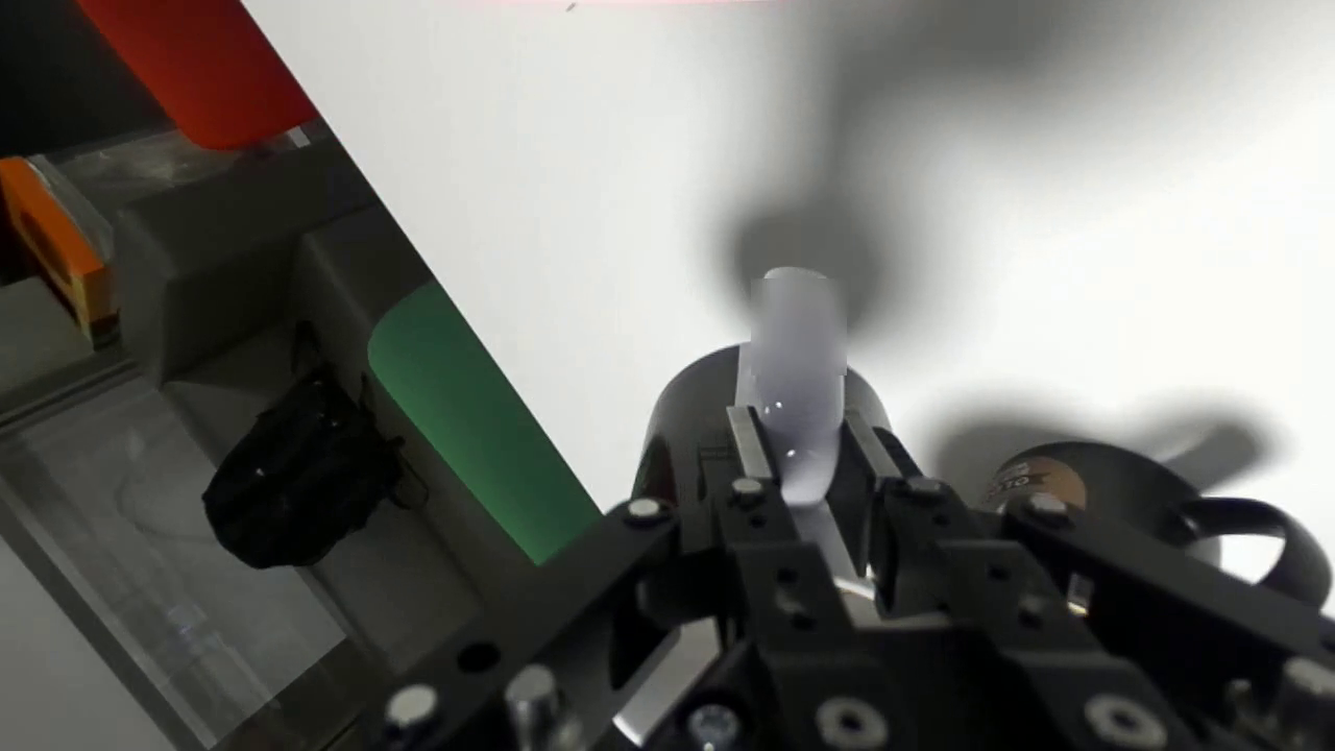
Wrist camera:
What is the position of the dark mug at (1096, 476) in centimeters, measured from the camera along the axes x forward, y left, z up?
[28.0, -17.2, -4.0]
Using the camera axes x forward, y left, z up, what are the x, y, z coordinates of the handle in centimeters?
[25.5, -20.1, -5.1]
